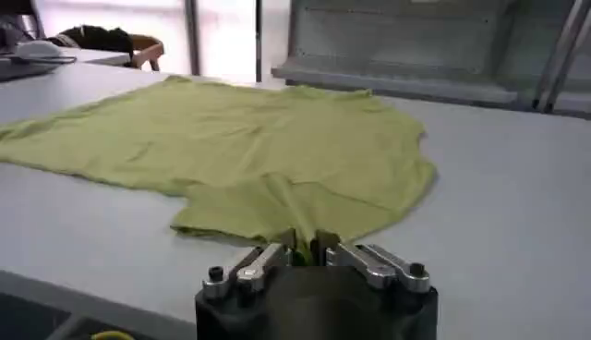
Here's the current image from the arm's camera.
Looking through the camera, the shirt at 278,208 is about 261 mm away.
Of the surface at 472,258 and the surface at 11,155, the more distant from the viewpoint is the surface at 11,155.
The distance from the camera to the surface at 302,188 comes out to 297 mm.
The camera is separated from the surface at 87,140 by 376 mm.
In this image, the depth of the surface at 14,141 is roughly 361 mm.
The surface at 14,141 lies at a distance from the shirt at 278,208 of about 344 mm.
